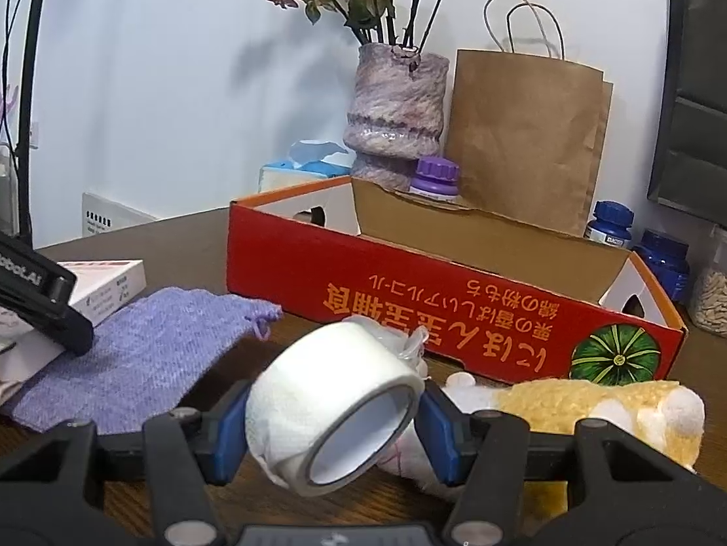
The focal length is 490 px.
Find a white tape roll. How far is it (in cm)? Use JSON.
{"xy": [336, 396], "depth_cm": 11.1}
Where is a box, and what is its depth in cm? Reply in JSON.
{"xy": [518, 301], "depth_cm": 27.8}
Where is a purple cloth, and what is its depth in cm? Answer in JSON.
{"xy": [158, 346], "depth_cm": 23.2}
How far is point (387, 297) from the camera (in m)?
0.314
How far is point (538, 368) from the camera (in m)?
0.284
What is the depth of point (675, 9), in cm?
42.4
